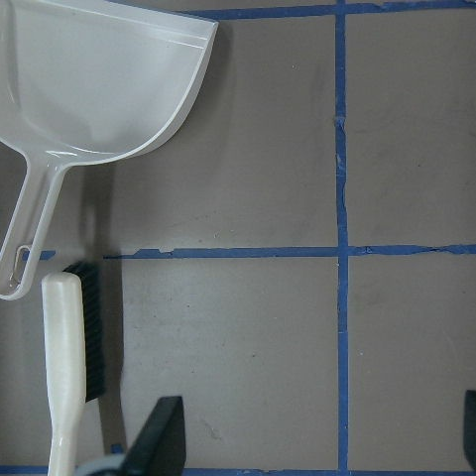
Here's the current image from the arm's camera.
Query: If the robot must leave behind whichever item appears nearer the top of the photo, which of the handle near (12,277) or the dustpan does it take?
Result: the handle
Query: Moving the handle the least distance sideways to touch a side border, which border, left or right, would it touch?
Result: left
